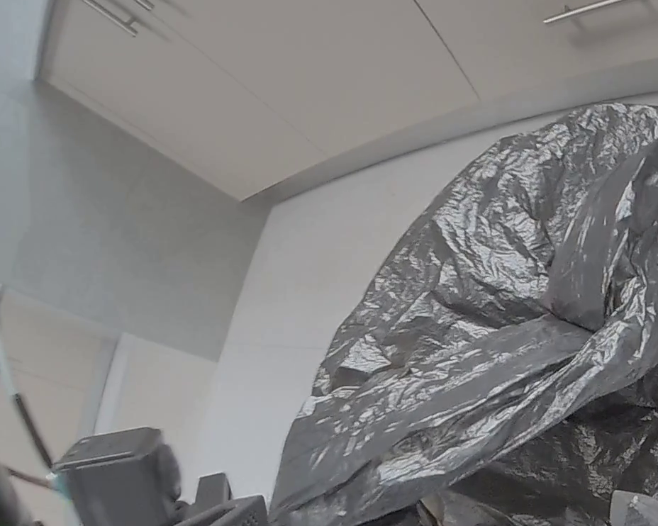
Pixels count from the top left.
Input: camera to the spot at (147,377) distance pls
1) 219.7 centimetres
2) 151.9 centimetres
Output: 2)
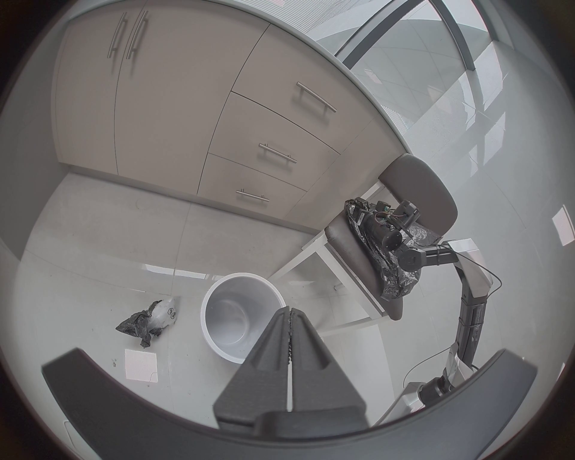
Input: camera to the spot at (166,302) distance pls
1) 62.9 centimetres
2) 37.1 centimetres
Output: 2)
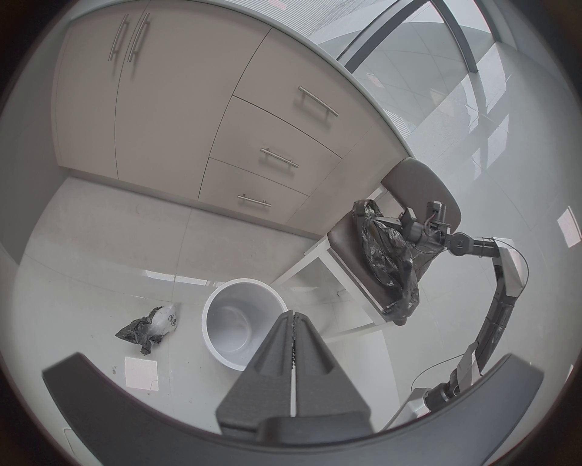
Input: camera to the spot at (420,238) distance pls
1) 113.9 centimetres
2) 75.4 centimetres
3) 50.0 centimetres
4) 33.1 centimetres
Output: 4)
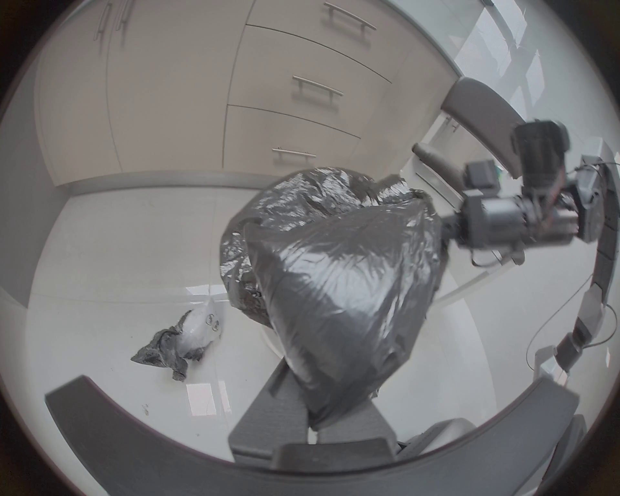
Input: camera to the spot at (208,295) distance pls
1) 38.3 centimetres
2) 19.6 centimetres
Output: 1)
